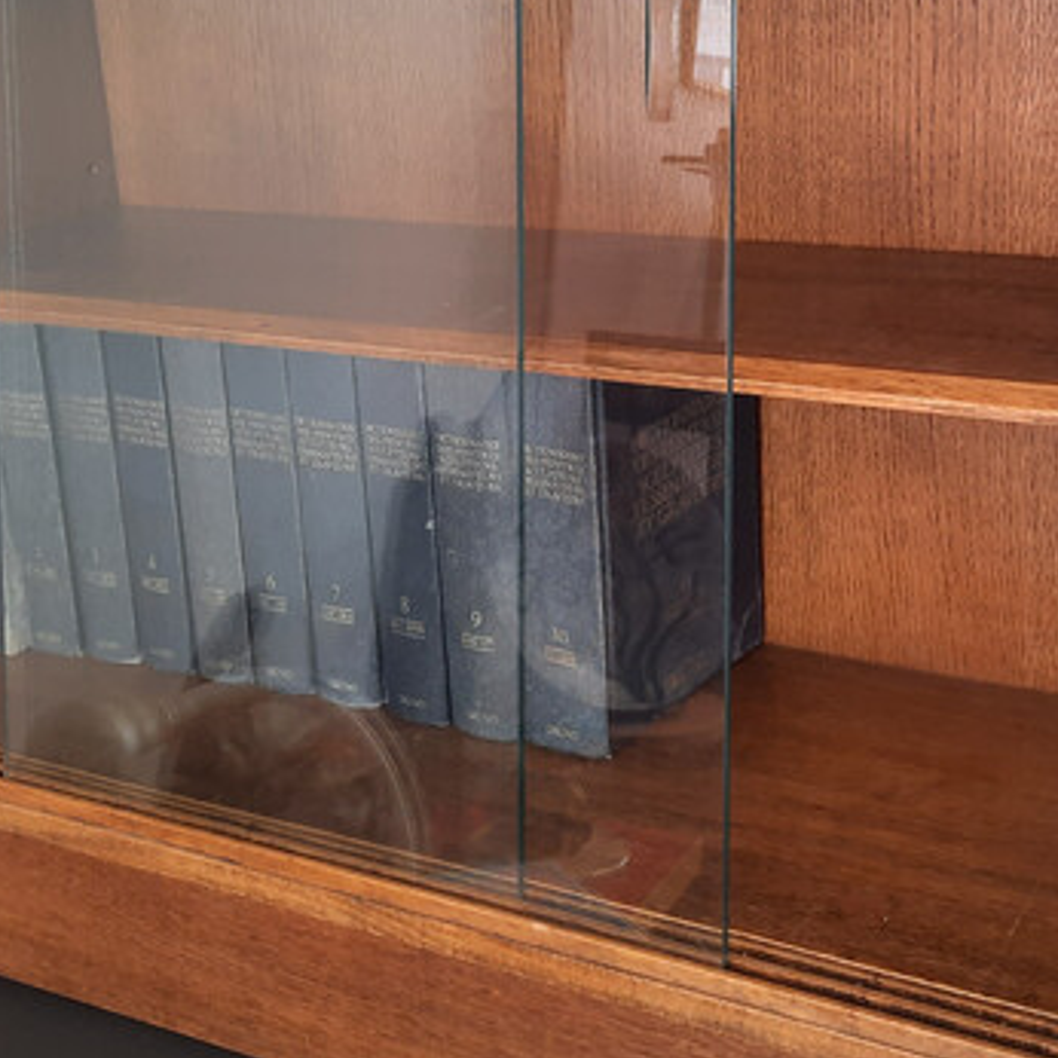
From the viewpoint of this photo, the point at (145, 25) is 1.43 meters away.
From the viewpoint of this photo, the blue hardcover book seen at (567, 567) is 1.32 meters away.
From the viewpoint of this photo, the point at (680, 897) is 1.27 meters away.
